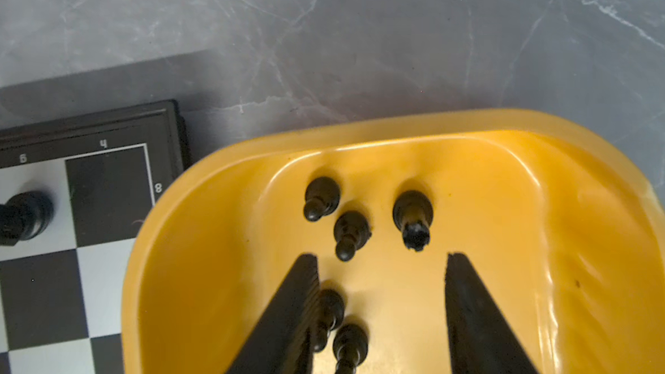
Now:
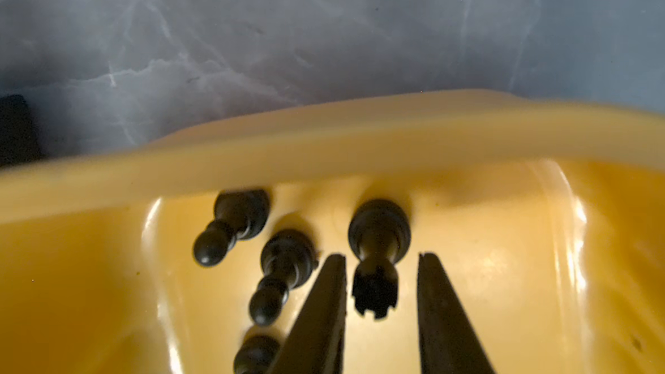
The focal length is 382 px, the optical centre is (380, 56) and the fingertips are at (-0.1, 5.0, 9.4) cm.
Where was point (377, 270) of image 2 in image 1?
[417, 222]
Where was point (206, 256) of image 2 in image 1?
[313, 214]
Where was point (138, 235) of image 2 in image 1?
[253, 208]
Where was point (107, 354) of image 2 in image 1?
[229, 292]
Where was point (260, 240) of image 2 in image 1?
[332, 218]
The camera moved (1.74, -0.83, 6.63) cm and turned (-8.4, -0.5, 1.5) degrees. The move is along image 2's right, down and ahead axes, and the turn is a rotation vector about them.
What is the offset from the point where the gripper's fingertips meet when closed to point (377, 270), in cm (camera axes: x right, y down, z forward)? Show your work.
Same point in image 1: (417, 222)
Lens distortion: small
With the camera's turn undone = (417, 222) rotated by (8.4, 0.5, -1.5) degrees = (422, 158)
Disparity in y = 158 − 270 = -112 px
Pixels from centre = 158 − 56 = 102 px
Depth = (focal length × move down − pixels from centre × move ahead) / disparity = (382 × (-0.83) − 102 × 6.63) / (-112) = (-317.06 − 676.26) / (-112) = -993.32 / (-112) = 8.9 cm
Right of the camera ≈ -0.1 cm
Down from the camera ≈ 4.7 cm
Offset = (right, down, depth) − fingertips = (-0.1, 4.7, 8.9) − (-0.1, 5.0, 9.4) = (0.0, -0.3, -0.5) cm
Is that point where the fingertips would close? yes
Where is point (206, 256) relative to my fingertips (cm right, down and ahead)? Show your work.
Same point in image 1: (313, 214)
Lens distortion: small
With the camera's turn undone = (313, 214) rotated by (8.4, 0.5, -1.5) degrees = (323, 153)
Disparity in x = 323 − 206 = 117 px
Pixels from centre = 323 − 380 = -57 px
Depth = (focal length × move right − pixels from centre × move ahead) / disparity = (382 × 1.74 − (-57) × 6.63) / 117 = (664.68 − (-377.91)) / 117 = 1042.59 / 117 = 8.9 cm
Right of the camera ≈ -4.0 cm
Down from the camera ≈ 4.4 cm
Offset = (right, down, depth) − fingertips = (-4.0, 4.4, 8.9) − (-0.1, 5.0, 9.4) = (-3.9, -0.6, -0.5) cm
Is that point where the fingertips would close? maybe
